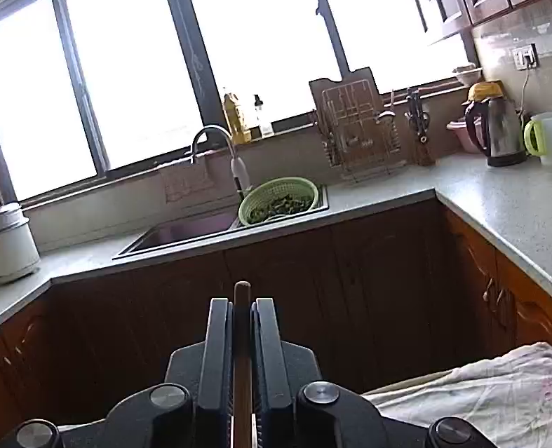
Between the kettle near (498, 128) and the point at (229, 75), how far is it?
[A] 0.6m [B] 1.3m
B
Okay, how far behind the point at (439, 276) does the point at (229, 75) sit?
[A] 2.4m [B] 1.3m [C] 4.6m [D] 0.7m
D
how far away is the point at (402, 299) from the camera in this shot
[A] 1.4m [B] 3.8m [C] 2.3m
A
